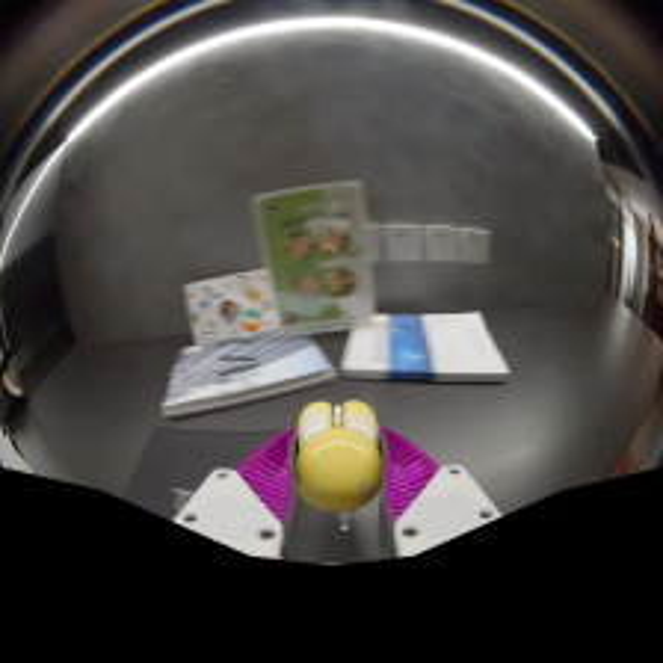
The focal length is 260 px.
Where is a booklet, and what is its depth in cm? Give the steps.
Pixel: (315, 247)
Edges: (268, 266), (364, 252)
Size in the image = √((364 - 268)² + (266 - 252)²) = 97 px
True size ≈ 19.9 cm
Depth = focal length · true size / size in the image = 260 · 19.9 / 97 = 53.3 cm
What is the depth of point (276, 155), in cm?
47.0
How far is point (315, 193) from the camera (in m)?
0.448
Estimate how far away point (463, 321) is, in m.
0.538
